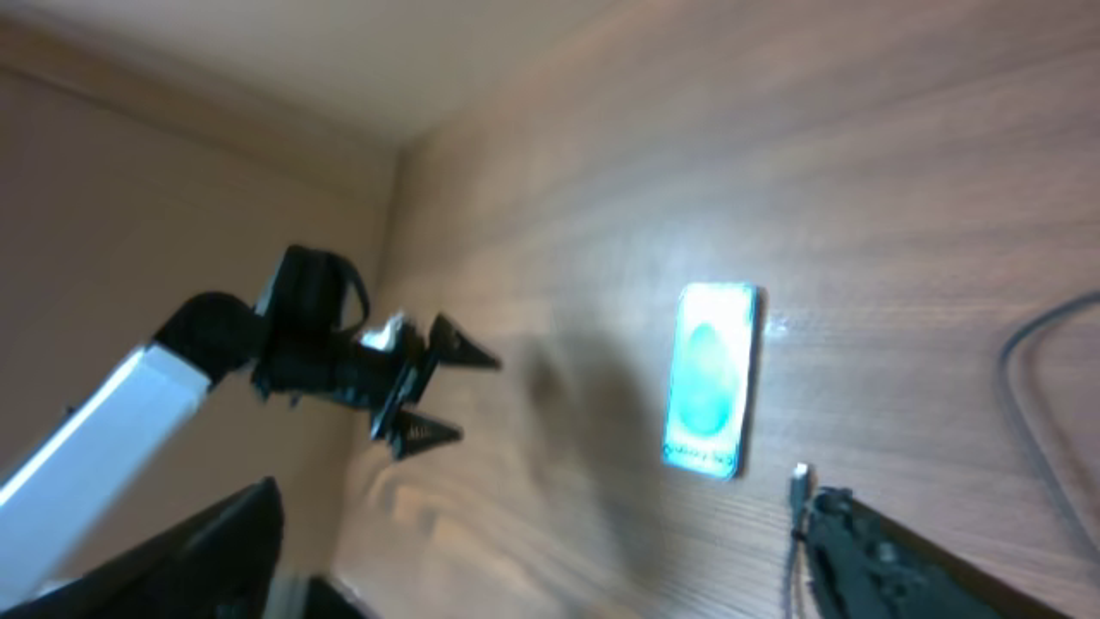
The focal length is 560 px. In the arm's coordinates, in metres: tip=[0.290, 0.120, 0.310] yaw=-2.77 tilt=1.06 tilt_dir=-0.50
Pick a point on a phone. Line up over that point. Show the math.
Phone: pixel (719, 306)
Spot straight below the gripper: (1001, 493)
Gap right in the picture ≈ -0.159 m
Gap up in the picture ≈ 0.142 m
Picture right, in the arm's axes = (cos(yaw), sin(yaw)) = (cos(-2.77), sin(-2.77)) = (-0.932, -0.363)
Picture up, in the arm's axes = (-sin(yaw), cos(yaw)) = (0.363, -0.932)
Move = gap right × picture right + gap up × picture up = -0.159 × (-0.932, -0.363) + 0.142 × (0.363, -0.932) = (0.200, -0.075) m
Goal = tip + move = (0.290, 0.120) + (0.200, -0.075) = (0.490, 0.045) m
Distance to move = √(0.200² + (-0.075)²) = 0.214 m
Lined up before the move (within 0.02 m)? 0.214 ≥ 0.02, so no
